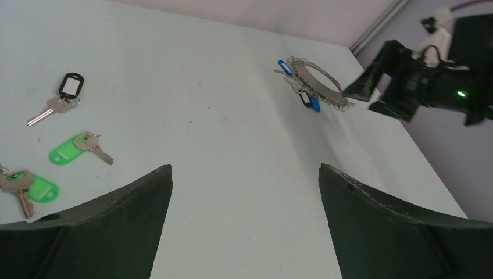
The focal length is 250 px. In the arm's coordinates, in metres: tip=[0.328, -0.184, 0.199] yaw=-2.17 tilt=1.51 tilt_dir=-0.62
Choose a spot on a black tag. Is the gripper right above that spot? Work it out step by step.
Black tag: at (69, 90)
Going straight down, the gripper lands at: (177, 245)
Offset right in the picture ≈ -0.173 m
Offset up in the picture ≈ 0.171 m
Picture right, in the arm's axes = (cos(yaw), sin(yaw)) = (cos(-2.17), sin(-2.17)) = (-0.564, -0.826)
Picture up, in the arm's axes = (-sin(yaw), cos(yaw)) = (0.826, -0.564)
Move = offset right × picture right + offset up × picture up = -0.173 × (-0.564, -0.826) + 0.171 × (0.826, -0.564) = (0.239, 0.046) m
New position = tip + move = (0.328, -0.184) + (0.239, 0.046) = (0.567, -0.138) m
Length of the move = √(0.239² + 0.046²) = 0.243 m
Lined up (within 0.02 m)? 0.243 ≥ 0.02, so no
